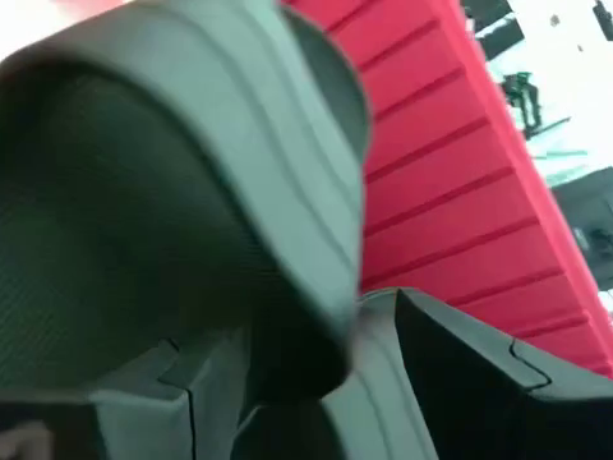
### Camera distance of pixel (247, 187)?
Somewhere near 9.0 centimetres.

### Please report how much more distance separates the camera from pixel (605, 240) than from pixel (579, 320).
Pixel (605, 240) sits 185.1 centimetres further back.

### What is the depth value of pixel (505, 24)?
About 267.4 centimetres from the camera.

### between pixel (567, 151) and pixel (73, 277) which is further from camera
Pixel (567, 151).

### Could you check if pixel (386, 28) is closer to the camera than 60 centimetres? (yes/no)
Yes

